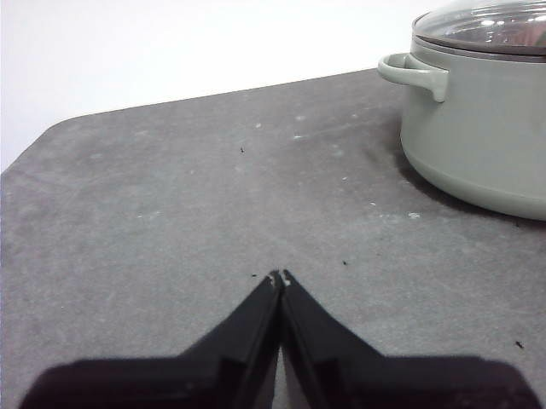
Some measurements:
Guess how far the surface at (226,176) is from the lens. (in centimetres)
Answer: 45 cm.
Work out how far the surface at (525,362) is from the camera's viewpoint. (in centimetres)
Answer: 22 cm.
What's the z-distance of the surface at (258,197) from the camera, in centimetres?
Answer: 40 cm.
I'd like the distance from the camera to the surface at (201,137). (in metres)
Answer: 0.56 m.
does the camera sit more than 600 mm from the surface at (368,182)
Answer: Nope.
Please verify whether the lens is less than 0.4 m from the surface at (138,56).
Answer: Nope.
